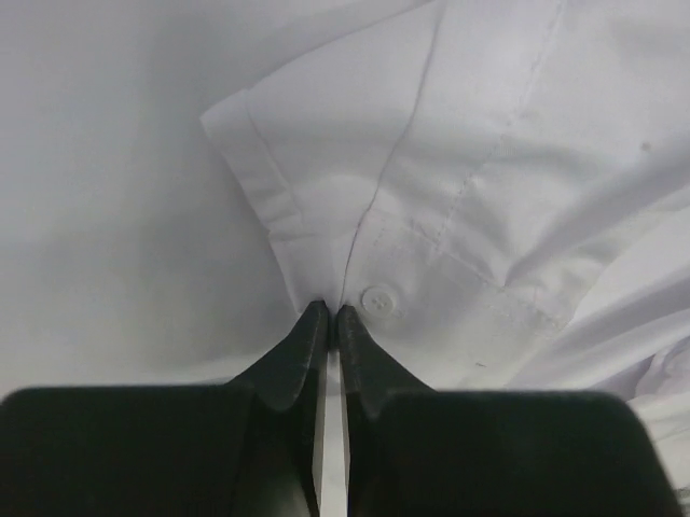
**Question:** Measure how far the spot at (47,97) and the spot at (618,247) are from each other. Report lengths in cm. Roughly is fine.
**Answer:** 18 cm

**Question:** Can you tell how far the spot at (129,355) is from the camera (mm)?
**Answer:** 156 mm

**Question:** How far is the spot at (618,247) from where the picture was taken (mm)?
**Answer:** 141 mm

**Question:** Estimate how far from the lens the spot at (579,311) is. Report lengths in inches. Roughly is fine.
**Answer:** 6 in

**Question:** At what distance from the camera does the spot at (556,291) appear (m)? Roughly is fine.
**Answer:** 0.14 m

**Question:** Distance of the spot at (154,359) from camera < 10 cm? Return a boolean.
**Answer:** False

